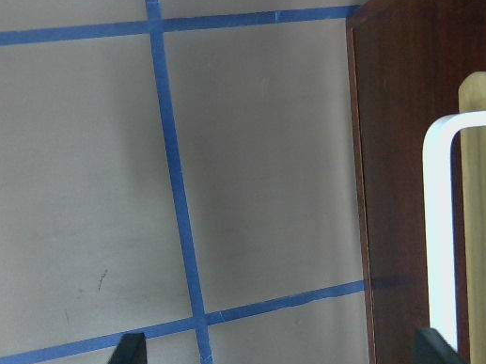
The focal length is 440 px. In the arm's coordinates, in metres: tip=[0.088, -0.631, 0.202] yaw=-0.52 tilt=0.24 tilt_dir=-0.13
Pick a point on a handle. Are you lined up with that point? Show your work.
Handle: pixel (441, 134)
Going straight down, the gripper lands at: (205, 250)
Error right in the picture: about 0.095 m
Error up in the picture: about 0.079 m
Picture right, in the arm's axes = (cos(yaw), sin(yaw)) = (cos(-0.52), sin(-0.52)) = (0.868, -0.497)
Picture up, in the arm's axes = (-sin(yaw), cos(yaw)) = (0.497, 0.868)
Move = error right * picture right + error up * picture up = 0.095 * (0.868, -0.497) + 0.079 * (0.497, 0.868) = (0.122, 0.021) m
Target = tip + move = (0.088, -0.631) + (0.122, 0.021) = (0.210, -0.610) m
Distance to move = sqrt(0.122^2 + 0.021^2) = 0.124 m
Lined up (within 0.02 m)? 0.124 >= 0.02, so no
